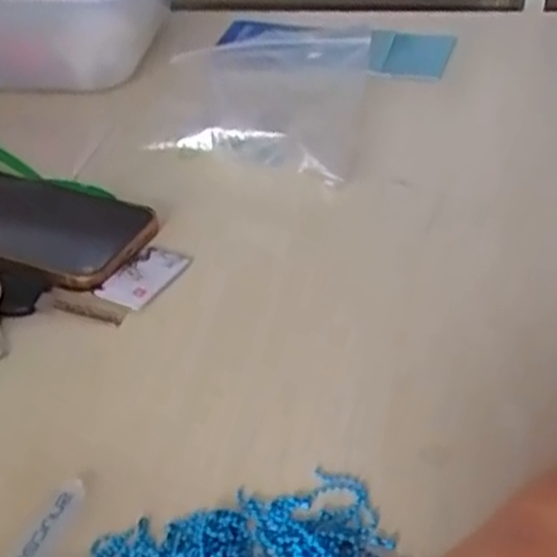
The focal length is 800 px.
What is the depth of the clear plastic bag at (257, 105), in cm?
54.5
